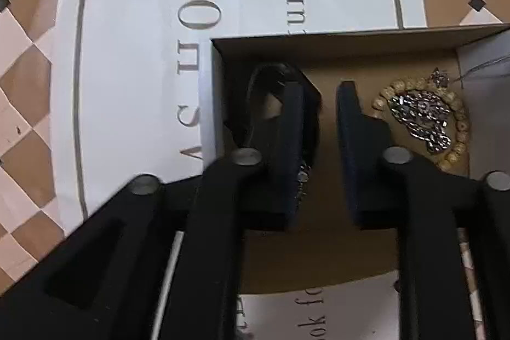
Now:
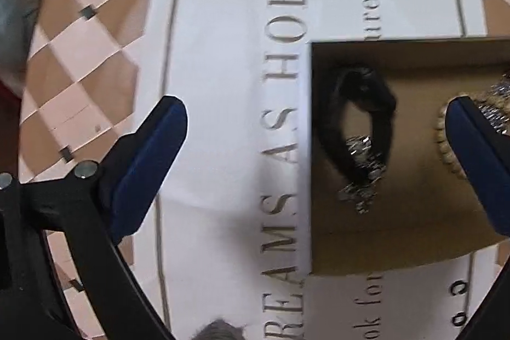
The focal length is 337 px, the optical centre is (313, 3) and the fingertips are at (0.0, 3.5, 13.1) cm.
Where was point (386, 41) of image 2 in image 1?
[298, 35]
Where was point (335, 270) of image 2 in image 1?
[263, 287]
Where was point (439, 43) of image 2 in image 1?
[361, 36]
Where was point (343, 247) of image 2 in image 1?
[273, 256]
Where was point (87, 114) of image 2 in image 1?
[8, 115]
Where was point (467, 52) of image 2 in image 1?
[400, 42]
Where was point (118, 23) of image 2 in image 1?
[30, 14]
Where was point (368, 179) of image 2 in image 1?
[294, 181]
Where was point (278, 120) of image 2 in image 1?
[194, 116]
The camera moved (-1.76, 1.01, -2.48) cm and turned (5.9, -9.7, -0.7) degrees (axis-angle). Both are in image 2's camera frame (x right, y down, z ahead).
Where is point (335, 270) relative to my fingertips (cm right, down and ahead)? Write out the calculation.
Same point in image 1: (263, 287)
Lens distortion: too large to triangulate
Depth ~ 12.4 cm
Right of the camera ~ 1.1 cm
Down from the camera ~ 12.8 cm
Offset = (right, down, depth) - fingertips = (1.1, 12.8, 12.4) - (0.0, 3.5, 13.1) = (1.1, 9.3, -0.7) cm
If I closed now, would that point be between the fingertips? no
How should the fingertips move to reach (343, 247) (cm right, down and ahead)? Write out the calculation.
Same point in image 1: (273, 256)
Lens distortion: too large to triangulate
Depth ~ 16.0 cm
Right of the camera ~ 1.8 cm
Down from the camera ~ 14.4 cm
Offset = (right, down, depth) - fingertips = (1.8, 14.4, 16.0) - (0.0, 3.5, 13.1) = (1.8, 10.9, 2.9) cm
If I closed now, would that point be between the fingertips? no
